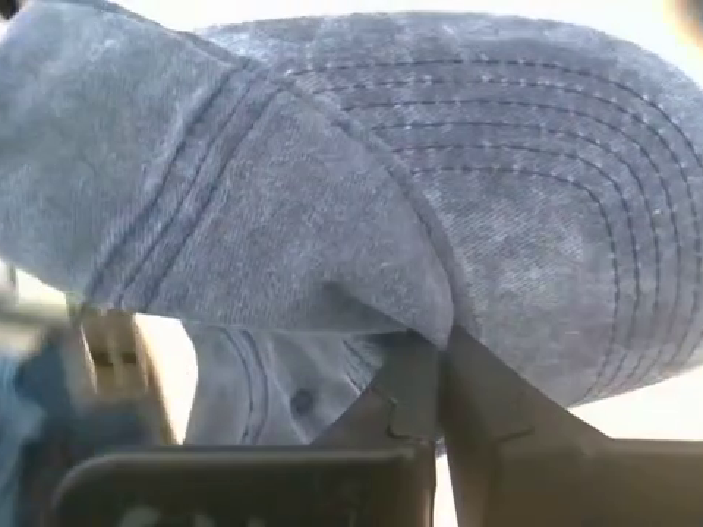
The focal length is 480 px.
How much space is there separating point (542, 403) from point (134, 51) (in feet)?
0.343

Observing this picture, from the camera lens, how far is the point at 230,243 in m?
0.101

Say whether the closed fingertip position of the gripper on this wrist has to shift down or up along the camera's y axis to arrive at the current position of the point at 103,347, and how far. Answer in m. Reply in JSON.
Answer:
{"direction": "down", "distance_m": 0.049}

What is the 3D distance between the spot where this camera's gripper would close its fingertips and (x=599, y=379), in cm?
5.1

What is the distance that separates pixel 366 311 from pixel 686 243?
3.32 inches

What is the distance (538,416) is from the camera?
63 millimetres

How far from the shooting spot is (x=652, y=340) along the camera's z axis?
11.9cm

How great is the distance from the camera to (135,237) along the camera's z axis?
0.102 metres

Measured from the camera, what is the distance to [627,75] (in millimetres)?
108

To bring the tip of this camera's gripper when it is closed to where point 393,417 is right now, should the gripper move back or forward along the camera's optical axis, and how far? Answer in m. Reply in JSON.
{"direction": "back", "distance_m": 0.044}

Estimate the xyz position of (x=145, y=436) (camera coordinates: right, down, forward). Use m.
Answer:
(-0.158, 0.134, 0.380)

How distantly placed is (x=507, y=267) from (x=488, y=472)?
0.174 feet

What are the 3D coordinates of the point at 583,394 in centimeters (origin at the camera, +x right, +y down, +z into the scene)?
(6.4, 3.6, 12.4)

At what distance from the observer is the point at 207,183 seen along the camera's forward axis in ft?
0.326

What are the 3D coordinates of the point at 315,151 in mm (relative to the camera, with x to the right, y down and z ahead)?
(-7, -23, 99)

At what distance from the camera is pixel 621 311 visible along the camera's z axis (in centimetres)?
11.5

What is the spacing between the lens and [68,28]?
4.25 inches

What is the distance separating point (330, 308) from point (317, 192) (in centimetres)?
2.4

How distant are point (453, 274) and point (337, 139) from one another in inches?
1.48

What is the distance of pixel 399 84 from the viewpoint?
4.16 inches

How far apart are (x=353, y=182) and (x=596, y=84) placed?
0.064 meters

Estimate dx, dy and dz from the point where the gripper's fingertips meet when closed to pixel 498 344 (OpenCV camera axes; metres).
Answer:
(0.015, 0.000, 0.001)
